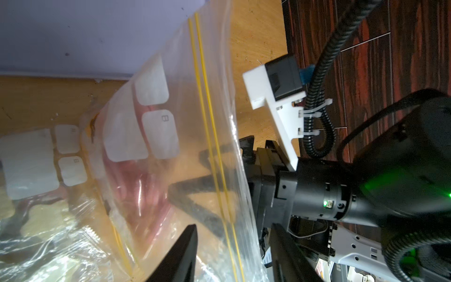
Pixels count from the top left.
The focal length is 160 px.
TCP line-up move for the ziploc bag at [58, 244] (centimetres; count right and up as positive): (-15.9, -5.5)
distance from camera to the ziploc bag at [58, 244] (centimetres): 14.5
